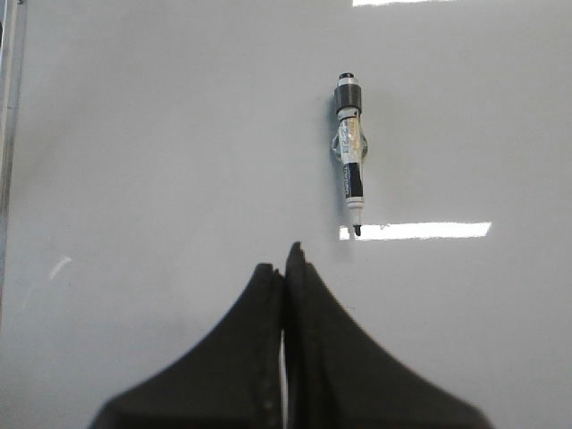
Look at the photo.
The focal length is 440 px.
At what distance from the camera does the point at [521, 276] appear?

Depth: 13.8 inches.

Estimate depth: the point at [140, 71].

Around 16.0 inches.

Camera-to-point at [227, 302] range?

It's roughly 14.3 inches from the lens.

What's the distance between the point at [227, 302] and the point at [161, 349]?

Somewhere around 2.6 inches.

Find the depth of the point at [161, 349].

The camera is 14.1 inches from the point at [161, 349].

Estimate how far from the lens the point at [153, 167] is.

About 15.3 inches from the camera.

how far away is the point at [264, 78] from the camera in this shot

Roughly 15.6 inches.

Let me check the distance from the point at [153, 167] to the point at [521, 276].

Best guess: 12.6 inches.

